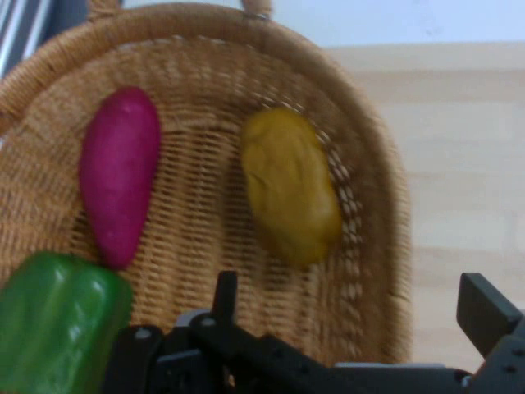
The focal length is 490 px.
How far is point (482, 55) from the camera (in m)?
0.335
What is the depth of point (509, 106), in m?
0.323
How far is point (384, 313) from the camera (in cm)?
23.9
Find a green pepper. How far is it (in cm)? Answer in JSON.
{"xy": [66, 307], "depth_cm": 26.4}
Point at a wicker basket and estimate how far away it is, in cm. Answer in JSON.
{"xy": [212, 65], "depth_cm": 32.1}
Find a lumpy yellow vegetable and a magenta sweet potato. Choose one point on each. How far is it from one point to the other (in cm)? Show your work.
Lumpy yellow vegetable: pixel (292, 197), depth: about 25.9 cm
Magenta sweet potato: pixel (120, 148), depth: about 29.7 cm
Offset across the image: about 10.4 cm
Depth offset = 29.7 - 25.9 = 3.8 cm
Distance = sqrt(offset across the image^2 + depth offset^2) = sqrt(10.4^2 + 3.8^2) = 11.1 cm
